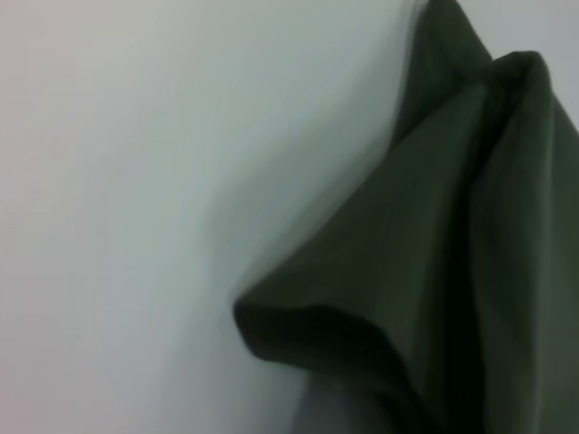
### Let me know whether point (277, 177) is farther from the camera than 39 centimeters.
no

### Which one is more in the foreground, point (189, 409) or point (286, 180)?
point (189, 409)

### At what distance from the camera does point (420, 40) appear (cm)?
27.5 centimeters

